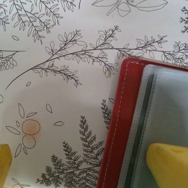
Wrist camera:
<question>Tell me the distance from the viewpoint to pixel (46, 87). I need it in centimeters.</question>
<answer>10.3</answer>
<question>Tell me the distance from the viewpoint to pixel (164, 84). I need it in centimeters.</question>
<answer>9.2</answer>
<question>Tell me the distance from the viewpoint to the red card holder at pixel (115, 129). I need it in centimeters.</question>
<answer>9.9</answer>
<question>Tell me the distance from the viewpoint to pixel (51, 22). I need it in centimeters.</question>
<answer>10.4</answer>
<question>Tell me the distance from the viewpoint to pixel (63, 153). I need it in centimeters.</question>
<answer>10.2</answer>
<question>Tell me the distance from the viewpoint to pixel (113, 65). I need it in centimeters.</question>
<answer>10.4</answer>
